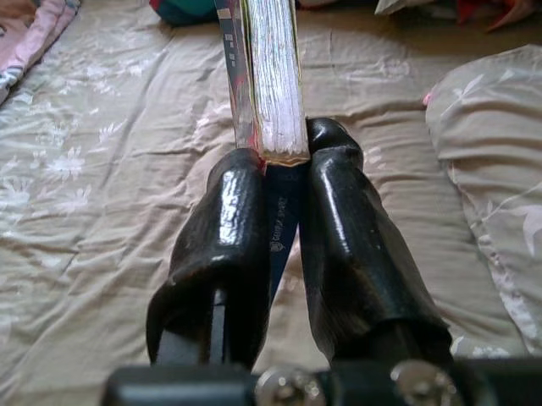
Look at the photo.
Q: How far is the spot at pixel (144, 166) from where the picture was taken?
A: 24 inches.
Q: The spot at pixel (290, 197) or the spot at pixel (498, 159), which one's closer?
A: The spot at pixel (290, 197).
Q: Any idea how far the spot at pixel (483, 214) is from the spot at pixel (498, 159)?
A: 3 inches.
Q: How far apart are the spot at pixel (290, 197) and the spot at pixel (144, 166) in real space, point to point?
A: 22 inches.
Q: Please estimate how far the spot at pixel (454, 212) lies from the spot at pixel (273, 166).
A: 19 inches.
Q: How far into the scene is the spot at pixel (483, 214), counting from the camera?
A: 16 inches.
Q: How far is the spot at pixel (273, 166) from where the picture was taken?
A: 3 inches.
